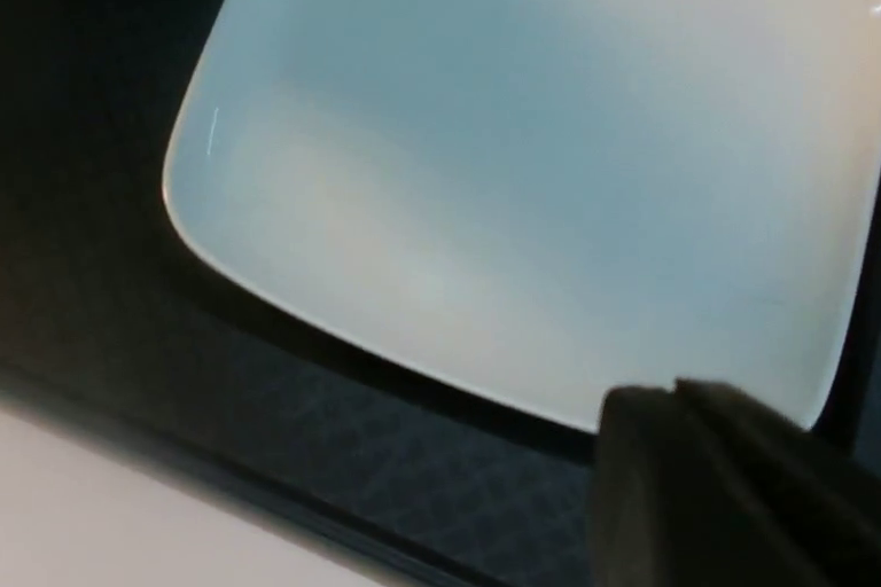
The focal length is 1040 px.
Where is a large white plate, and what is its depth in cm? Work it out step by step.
Position in the image: (532, 126)
Endpoints: (224, 6), (870, 206)
Span in the image = √((870 - 224)² + (206 - 6)²) = 676 px
Physical span ≈ 24.9 cm
Depth = focal length × physical span / span in the image = 1040 × 24.9 / 676 = 38.3 cm
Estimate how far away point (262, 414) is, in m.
0.356
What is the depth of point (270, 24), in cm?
40.5
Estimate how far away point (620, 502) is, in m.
0.090
